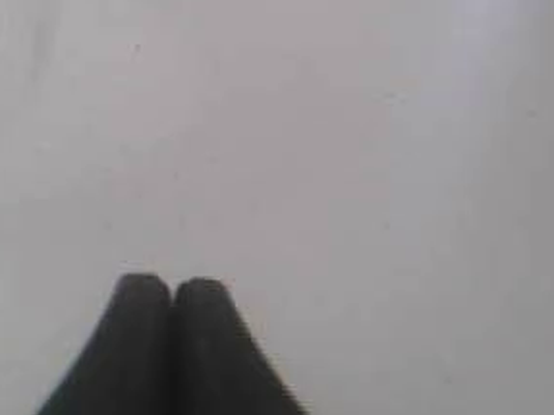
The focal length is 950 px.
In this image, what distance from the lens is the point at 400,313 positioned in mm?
337

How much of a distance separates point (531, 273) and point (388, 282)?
0.055 metres

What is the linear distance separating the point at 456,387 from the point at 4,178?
17.6 cm

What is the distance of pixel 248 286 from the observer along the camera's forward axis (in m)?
0.335

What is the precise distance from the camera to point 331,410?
11.94 inches

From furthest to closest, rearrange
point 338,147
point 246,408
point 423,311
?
point 338,147
point 423,311
point 246,408

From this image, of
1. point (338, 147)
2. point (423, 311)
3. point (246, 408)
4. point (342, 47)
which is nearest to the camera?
point (246, 408)

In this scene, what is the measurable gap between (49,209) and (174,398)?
25.9 cm

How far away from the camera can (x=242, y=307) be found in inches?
12.88

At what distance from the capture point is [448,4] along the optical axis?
1.658ft

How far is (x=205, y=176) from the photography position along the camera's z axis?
37.3 cm

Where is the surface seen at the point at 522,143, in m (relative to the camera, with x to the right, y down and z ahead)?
(0.104, -0.028, 0.421)

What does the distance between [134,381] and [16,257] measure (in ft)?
0.814

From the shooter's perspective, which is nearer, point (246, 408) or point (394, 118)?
point (246, 408)

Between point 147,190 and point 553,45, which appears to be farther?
point 553,45

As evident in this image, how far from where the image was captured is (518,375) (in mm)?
327

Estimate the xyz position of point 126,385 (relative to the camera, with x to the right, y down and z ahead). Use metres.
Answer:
(-0.014, 0.016, 0.090)

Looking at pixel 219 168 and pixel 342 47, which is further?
pixel 342 47

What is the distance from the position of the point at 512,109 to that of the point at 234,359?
0.366 metres

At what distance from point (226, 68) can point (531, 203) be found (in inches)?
5.58

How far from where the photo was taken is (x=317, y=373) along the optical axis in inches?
12.31

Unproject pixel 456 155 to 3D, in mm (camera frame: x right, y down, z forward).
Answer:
(74, -22, 408)

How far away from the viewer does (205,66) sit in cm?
43.1
